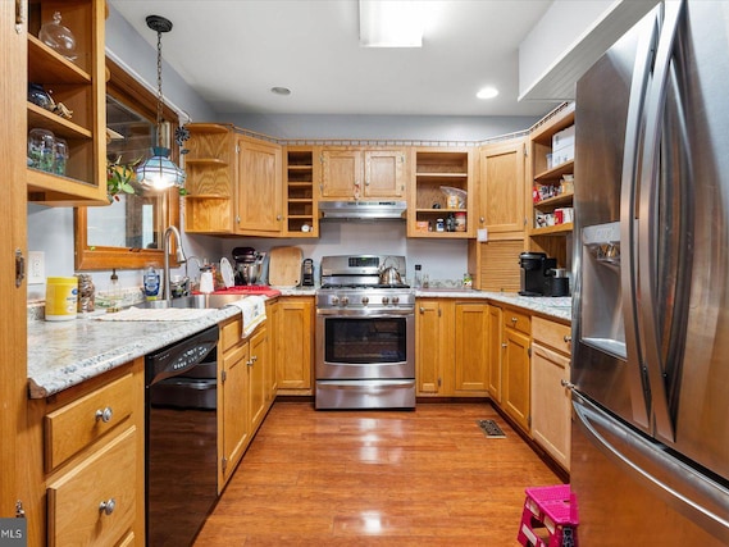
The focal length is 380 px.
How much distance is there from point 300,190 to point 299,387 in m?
1.75

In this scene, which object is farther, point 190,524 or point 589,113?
point 190,524

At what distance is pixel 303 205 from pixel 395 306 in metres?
1.36

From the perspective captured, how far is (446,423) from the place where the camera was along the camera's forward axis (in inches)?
104

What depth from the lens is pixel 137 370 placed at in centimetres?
104

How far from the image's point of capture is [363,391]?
9.27 feet

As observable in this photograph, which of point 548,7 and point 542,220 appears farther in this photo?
point 542,220

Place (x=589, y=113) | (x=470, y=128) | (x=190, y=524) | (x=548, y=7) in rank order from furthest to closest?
(x=470, y=128) > (x=548, y=7) > (x=190, y=524) > (x=589, y=113)

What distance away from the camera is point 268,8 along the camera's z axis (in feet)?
6.65

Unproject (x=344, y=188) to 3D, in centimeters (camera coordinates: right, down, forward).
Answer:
(-18, -73, 325)

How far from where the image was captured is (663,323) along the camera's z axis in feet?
2.36

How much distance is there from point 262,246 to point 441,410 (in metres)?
2.13

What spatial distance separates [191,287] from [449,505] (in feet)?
6.77

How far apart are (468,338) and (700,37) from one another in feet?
8.10

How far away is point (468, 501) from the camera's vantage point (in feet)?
5.82

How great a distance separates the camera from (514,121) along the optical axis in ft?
11.8

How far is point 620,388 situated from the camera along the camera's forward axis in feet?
2.87

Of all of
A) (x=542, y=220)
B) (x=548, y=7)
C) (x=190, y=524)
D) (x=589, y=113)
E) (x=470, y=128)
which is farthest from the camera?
(x=470, y=128)

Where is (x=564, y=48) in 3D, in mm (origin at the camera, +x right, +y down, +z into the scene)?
(980, -1111, 1901)

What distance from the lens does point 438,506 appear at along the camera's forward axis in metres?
1.73

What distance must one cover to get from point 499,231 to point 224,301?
2182 millimetres

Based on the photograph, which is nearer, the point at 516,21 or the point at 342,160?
the point at 516,21

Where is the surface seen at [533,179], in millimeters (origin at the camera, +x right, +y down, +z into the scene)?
(1253, -697, 2865)
